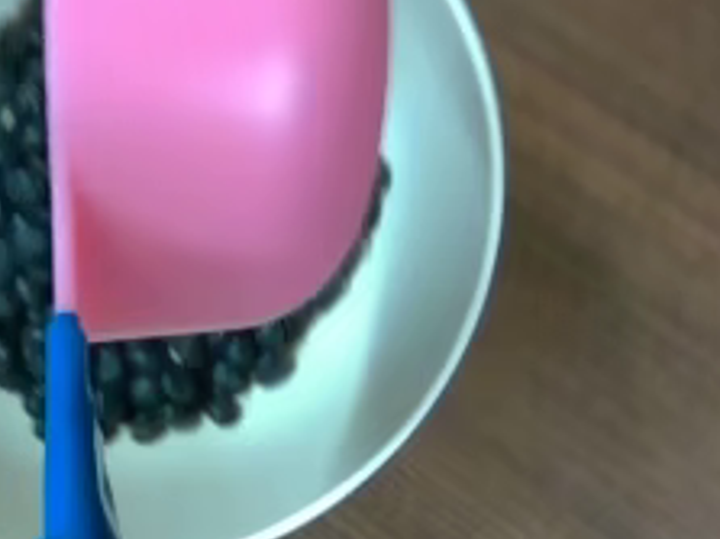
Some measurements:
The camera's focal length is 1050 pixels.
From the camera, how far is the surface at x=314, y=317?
Approximately 28 centimeters.
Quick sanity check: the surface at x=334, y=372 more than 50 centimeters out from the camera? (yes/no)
No.
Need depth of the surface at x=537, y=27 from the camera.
33 centimeters or so.
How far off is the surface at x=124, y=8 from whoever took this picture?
11 centimeters or so.
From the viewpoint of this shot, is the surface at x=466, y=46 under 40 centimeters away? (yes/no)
Yes.
